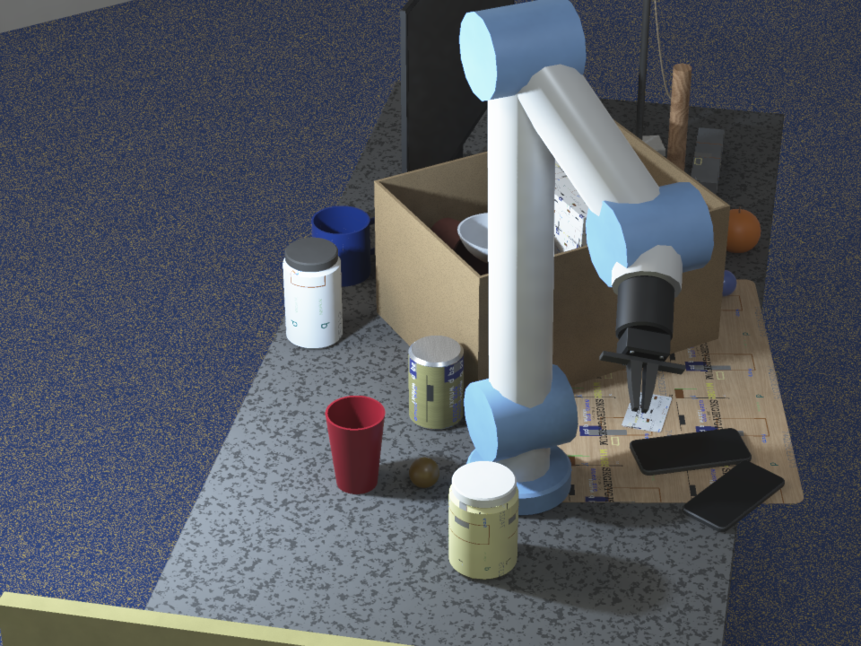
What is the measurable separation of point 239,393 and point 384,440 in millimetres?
1228

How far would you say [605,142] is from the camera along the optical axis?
232.4 cm

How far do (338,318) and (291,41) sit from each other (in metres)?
2.460

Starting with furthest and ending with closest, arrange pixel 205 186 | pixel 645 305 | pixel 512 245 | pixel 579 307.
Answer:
pixel 205 186, pixel 579 307, pixel 512 245, pixel 645 305

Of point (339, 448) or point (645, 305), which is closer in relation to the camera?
point (645, 305)

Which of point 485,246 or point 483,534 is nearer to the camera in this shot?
point 483,534

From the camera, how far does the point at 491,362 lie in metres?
2.554

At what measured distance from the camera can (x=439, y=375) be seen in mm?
2718

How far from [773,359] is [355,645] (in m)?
2.226

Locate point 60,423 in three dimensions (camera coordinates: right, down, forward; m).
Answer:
(-0.696, 0.188, 3.859)

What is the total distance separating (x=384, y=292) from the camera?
2.973 meters

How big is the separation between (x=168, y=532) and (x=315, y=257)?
897mm

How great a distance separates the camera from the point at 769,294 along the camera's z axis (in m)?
4.238

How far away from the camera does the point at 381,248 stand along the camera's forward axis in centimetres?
294.0

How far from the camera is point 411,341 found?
2.933 meters

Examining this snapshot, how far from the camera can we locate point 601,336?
284.0 centimetres

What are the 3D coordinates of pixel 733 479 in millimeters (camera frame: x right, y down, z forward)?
(393, 203, 2663)
